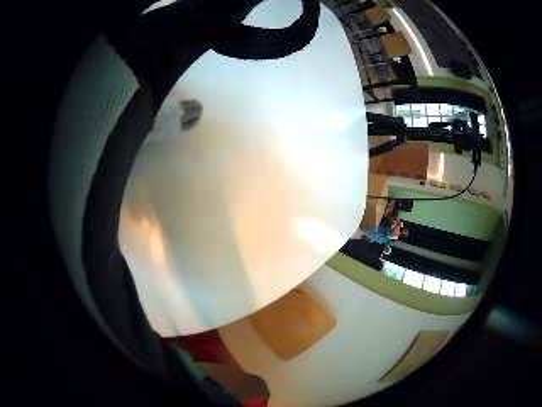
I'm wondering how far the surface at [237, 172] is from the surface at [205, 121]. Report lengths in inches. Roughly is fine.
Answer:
Around 2 in
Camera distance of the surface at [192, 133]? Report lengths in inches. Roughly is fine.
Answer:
Around 3 in
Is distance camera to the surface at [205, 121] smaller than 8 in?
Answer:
Yes
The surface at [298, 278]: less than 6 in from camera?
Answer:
No
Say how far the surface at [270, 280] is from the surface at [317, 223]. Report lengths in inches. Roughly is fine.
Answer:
Around 5 in
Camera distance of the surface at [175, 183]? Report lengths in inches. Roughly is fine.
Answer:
Around 3 in
